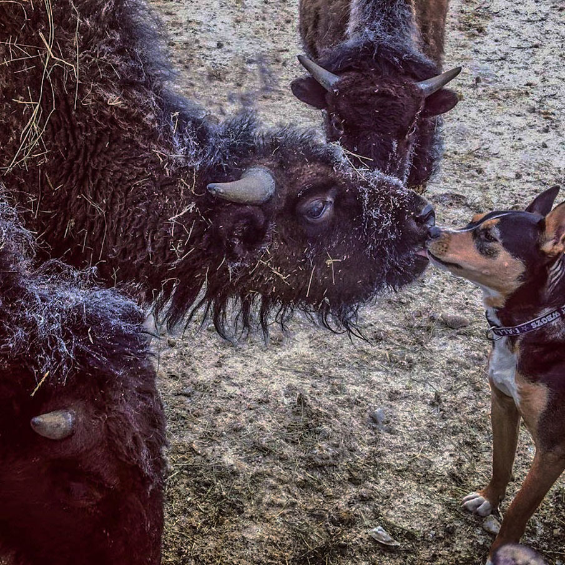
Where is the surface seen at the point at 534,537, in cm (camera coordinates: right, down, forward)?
(123, 124, 335)

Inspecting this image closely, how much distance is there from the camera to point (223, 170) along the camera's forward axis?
3307 mm

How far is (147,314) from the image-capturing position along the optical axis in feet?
11.4

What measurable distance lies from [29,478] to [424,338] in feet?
9.52

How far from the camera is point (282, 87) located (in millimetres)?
7562

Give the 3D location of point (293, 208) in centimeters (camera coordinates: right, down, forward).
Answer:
(6, -36, 338)

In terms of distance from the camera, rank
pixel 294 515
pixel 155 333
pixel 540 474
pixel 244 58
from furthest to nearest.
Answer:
pixel 244 58 → pixel 155 333 → pixel 294 515 → pixel 540 474

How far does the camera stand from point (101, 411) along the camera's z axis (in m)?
2.51

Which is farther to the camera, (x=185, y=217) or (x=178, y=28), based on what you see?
(x=178, y=28)

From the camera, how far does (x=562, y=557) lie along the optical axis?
129 inches

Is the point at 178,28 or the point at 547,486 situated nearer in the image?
the point at 547,486

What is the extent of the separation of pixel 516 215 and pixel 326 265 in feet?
3.22

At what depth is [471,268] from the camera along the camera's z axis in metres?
3.05

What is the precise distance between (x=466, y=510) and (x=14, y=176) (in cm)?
271

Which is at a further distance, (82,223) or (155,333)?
(155,333)

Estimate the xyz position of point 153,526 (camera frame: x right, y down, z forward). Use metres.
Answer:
(-0.49, 0.93, 2.61)

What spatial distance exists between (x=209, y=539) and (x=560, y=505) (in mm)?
1778

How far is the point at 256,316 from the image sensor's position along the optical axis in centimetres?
466

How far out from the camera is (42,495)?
243cm

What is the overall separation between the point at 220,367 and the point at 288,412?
2.00 feet

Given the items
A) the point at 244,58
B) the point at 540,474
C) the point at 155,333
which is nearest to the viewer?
the point at 540,474

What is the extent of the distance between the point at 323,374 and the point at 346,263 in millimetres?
1053

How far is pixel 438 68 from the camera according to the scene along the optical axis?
5.90m
